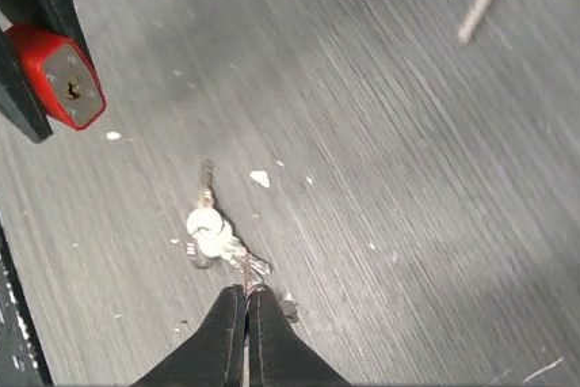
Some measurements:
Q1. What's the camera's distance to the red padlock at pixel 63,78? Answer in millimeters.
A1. About 189 mm

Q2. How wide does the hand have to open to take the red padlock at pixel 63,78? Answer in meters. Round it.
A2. About 0.02 m

